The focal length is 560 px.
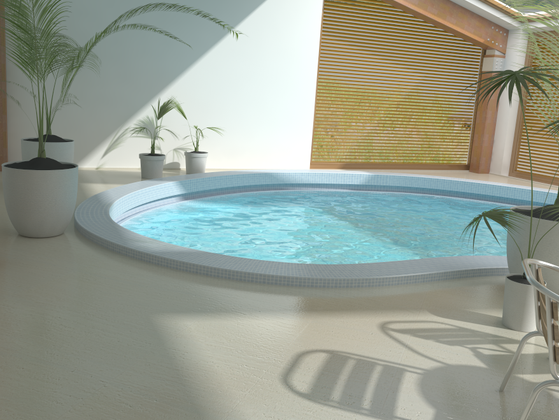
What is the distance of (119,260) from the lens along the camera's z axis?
4.63m

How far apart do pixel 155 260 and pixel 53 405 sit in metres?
2.12

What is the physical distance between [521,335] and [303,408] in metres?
1.79

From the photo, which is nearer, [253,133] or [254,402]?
[254,402]

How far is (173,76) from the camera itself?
31.6 ft

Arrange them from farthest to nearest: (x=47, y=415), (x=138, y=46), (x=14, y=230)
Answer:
(x=138, y=46)
(x=14, y=230)
(x=47, y=415)

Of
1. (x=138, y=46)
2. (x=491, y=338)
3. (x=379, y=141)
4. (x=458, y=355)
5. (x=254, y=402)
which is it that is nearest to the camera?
(x=254, y=402)

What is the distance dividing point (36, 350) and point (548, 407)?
2.63 metres

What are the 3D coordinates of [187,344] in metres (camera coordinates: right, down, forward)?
(-0.52, 0.76, 3.20)

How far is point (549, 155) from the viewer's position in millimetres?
11720

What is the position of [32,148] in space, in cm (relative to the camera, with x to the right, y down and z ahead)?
(-313, -78, 705)

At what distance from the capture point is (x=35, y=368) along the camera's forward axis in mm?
2813

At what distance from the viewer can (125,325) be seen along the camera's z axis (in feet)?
11.1

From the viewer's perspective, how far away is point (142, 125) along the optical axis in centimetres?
959

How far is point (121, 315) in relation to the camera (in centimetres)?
353

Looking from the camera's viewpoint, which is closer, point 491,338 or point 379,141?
point 491,338

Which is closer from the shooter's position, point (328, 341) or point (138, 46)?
point (328, 341)

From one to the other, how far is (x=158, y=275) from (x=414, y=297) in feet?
6.38

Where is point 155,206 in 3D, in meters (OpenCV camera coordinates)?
(-1.78, -0.05, 8.02)

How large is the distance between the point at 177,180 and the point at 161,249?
3.74m

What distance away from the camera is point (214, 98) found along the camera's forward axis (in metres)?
10.0

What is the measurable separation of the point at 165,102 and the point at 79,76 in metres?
1.43

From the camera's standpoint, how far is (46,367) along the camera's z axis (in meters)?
2.83
